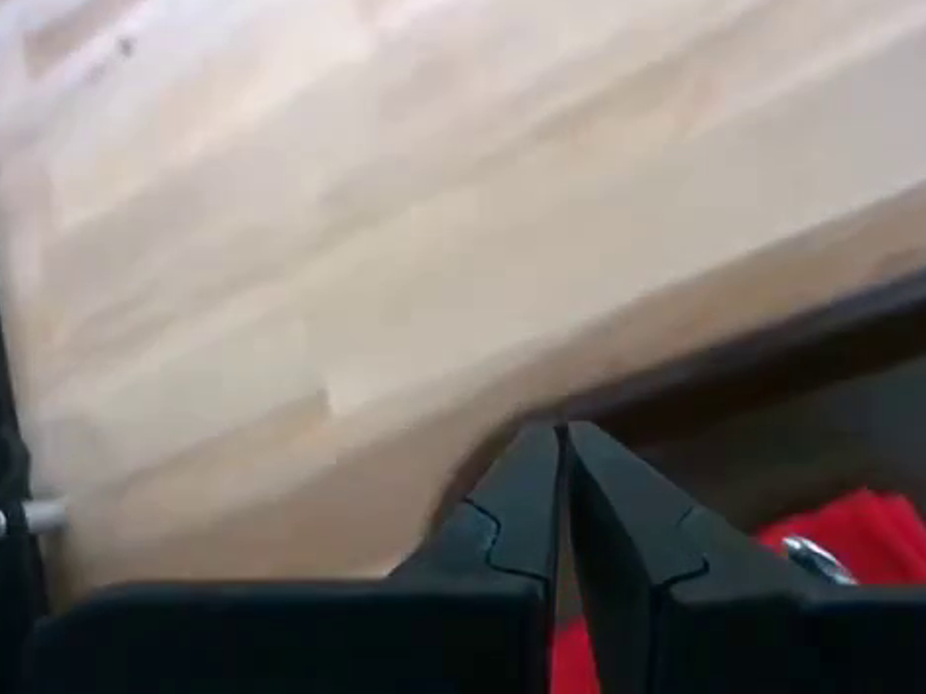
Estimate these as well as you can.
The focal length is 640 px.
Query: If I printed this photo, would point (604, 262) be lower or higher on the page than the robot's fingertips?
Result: Higher.
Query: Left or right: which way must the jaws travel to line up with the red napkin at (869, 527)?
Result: Right.
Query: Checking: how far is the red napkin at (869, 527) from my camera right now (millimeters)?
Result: About 163 millimetres.
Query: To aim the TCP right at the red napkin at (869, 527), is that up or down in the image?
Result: Down.
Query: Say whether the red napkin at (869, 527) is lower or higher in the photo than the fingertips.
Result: Lower.
